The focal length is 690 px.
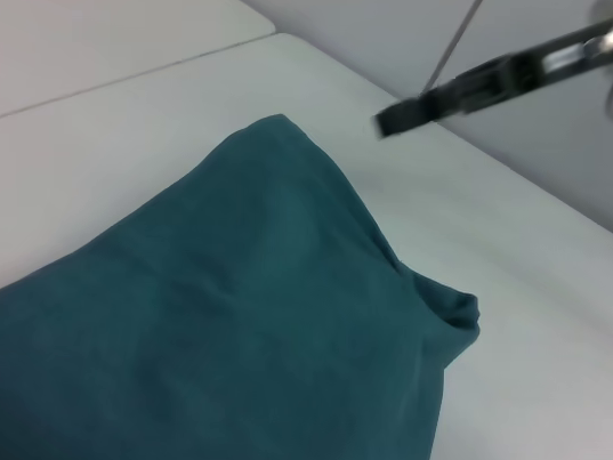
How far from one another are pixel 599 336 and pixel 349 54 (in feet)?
1.38

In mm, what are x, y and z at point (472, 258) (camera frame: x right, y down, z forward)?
(138, 24, 587)

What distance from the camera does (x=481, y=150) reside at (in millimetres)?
792

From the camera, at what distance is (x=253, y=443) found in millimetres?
342

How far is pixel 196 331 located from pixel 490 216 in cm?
37.5

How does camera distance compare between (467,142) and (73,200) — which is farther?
(467,142)

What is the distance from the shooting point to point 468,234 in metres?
0.62

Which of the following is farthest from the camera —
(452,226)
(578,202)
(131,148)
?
(578,202)

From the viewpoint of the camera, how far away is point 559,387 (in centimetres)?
49.6

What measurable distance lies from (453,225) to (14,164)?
366 millimetres

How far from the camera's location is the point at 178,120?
1.831 feet

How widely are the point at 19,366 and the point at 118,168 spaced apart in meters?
0.19

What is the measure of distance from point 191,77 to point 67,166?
207 mm

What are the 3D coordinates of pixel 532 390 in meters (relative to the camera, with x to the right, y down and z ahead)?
(0.153, 0.109, 0.478)

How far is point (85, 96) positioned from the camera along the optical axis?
0.53m

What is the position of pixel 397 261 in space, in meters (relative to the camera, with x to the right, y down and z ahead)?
(0.065, 0.023, 0.500)

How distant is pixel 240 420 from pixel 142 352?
0.06 m

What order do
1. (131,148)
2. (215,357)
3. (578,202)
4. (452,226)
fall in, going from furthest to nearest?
1. (578,202)
2. (452,226)
3. (131,148)
4. (215,357)

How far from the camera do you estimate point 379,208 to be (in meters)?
0.59

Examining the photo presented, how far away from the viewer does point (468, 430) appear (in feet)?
1.37

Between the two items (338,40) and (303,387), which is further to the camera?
(338,40)

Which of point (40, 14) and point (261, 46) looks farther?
point (261, 46)

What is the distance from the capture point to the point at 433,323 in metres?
0.47
